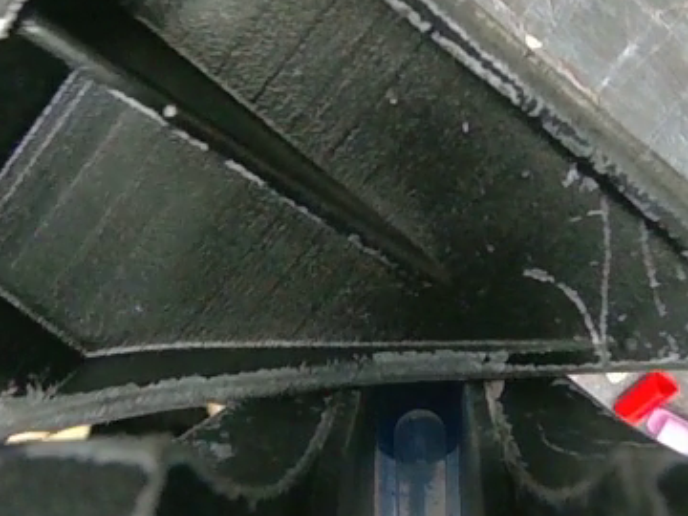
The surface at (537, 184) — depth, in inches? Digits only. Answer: 3.3
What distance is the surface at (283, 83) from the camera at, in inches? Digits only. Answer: 3.2
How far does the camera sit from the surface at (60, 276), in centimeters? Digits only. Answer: 9.2
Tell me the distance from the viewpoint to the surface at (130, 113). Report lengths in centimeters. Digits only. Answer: 8.4
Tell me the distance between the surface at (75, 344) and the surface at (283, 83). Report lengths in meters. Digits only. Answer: 0.038
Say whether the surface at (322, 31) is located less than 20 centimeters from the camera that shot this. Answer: yes
